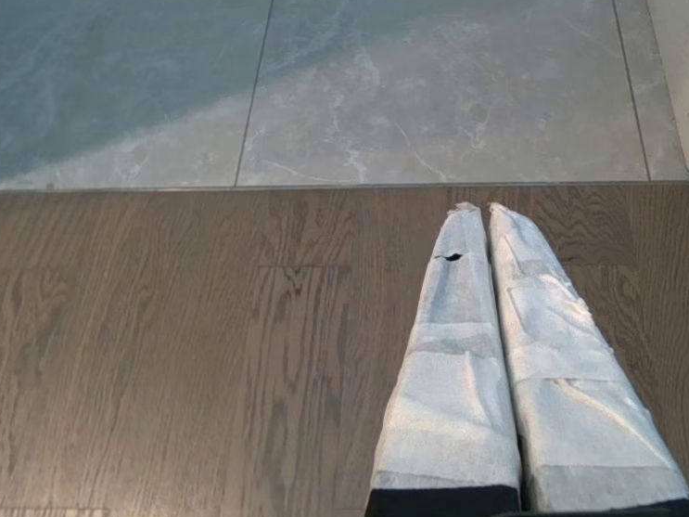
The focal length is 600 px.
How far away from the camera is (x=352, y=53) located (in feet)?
3.348

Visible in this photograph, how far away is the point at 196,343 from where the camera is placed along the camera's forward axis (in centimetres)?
80.5

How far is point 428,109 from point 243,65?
0.327m

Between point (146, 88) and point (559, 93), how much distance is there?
2.193 feet

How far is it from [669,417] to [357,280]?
0.424 metres

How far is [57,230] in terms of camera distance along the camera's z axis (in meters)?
0.923

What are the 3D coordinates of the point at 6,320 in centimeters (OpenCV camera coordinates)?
(-44.2, 8.2, 86.4)

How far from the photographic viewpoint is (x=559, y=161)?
2.812 feet

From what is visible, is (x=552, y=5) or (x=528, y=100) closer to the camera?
(x=528, y=100)

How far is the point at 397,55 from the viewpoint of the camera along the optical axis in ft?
3.296

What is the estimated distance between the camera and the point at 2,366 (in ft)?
2.734

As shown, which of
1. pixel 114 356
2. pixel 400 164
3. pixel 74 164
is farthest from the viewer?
pixel 74 164

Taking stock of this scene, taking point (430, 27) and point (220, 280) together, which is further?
point (430, 27)

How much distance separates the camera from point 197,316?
82.4 cm

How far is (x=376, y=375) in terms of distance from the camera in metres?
0.749

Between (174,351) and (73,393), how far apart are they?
0.128 meters

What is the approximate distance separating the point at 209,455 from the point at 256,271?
9.53 inches

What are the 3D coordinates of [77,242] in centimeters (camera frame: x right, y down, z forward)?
(-37.2, -2.2, 90.8)

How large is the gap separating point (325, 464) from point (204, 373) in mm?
193

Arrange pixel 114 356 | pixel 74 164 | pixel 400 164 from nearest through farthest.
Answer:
pixel 114 356 < pixel 400 164 < pixel 74 164

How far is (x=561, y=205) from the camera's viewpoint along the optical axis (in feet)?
2.699

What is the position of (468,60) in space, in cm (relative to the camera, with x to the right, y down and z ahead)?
(20.3, -32.5, 97.7)

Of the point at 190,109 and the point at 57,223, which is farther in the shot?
the point at 190,109
